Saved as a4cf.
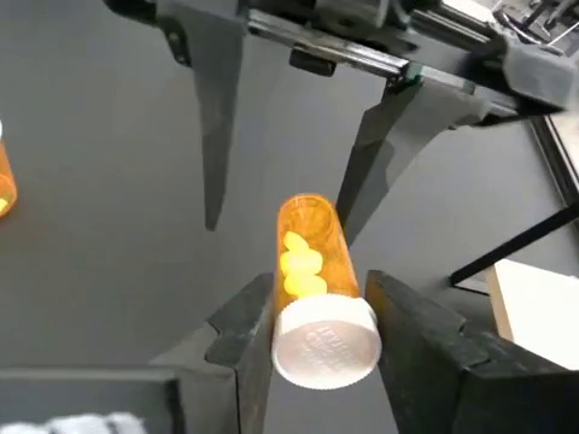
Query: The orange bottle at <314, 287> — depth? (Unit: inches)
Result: 3.9 inches
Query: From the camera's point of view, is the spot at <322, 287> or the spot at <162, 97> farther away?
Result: the spot at <162, 97>
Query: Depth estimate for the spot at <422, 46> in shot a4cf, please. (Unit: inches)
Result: 5.8 inches
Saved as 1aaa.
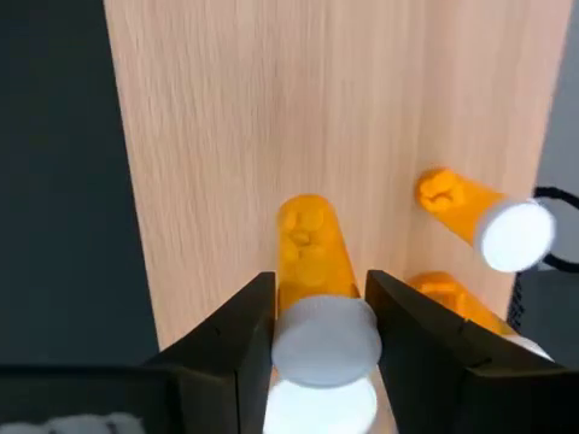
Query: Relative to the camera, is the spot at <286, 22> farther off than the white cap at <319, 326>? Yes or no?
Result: yes
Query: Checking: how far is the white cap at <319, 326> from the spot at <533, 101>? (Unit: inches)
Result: 6.5 inches
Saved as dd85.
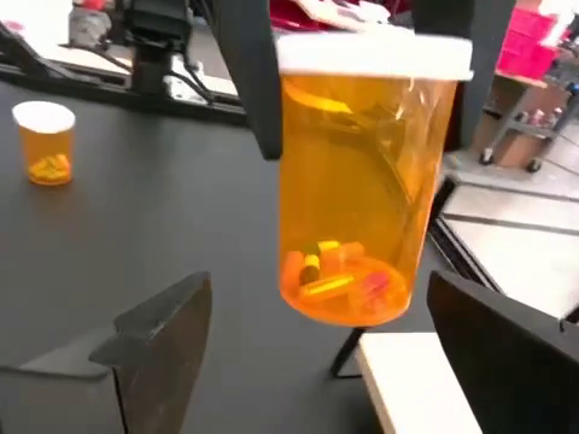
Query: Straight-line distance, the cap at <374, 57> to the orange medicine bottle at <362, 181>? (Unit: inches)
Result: 1.0 inches
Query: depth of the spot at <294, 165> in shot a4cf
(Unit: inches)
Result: 13.3 inches
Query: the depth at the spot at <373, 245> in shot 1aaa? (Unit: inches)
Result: 7.9 inches
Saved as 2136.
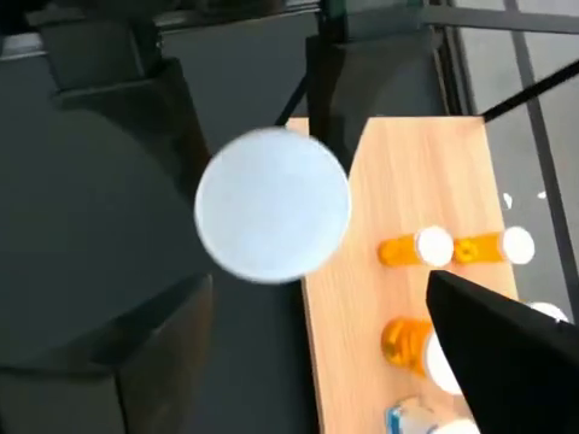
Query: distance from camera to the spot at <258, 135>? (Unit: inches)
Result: 4.2 inches
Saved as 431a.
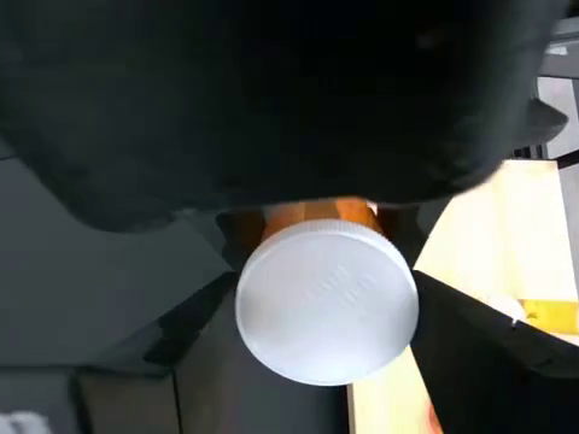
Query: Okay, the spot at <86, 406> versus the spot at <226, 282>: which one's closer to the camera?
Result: the spot at <86, 406>
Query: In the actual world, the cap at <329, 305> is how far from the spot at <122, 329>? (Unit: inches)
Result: 9.2 inches
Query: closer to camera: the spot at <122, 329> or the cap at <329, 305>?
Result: the cap at <329, 305>
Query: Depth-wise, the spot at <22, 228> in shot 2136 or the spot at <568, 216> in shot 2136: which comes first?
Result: the spot at <22, 228> in shot 2136
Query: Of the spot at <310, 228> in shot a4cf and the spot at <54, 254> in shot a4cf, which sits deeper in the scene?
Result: the spot at <54, 254> in shot a4cf
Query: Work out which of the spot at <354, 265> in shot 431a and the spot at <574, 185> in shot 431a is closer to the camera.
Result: the spot at <354, 265> in shot 431a
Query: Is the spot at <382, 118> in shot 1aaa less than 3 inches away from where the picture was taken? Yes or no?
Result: no
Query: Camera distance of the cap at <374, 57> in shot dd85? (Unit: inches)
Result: 2.9 inches
